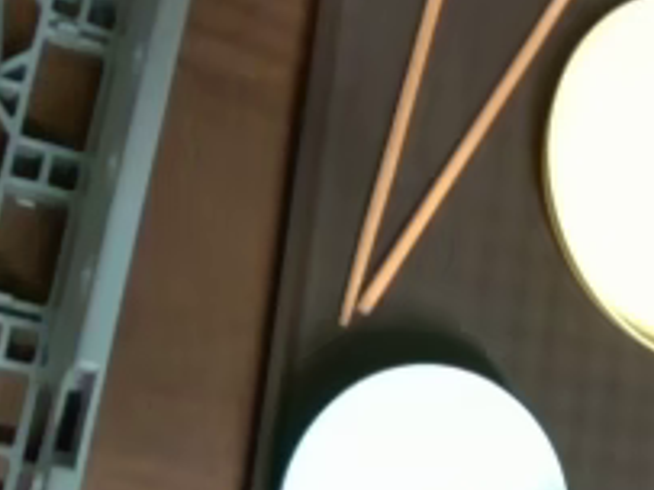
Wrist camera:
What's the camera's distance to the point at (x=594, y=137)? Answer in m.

0.503 meters.

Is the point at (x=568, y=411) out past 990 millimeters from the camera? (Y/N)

N.

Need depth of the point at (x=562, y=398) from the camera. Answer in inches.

18.6 inches.

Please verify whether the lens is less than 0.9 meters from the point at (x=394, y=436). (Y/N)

Y.

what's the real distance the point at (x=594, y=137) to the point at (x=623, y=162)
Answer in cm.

1.9 centimeters.

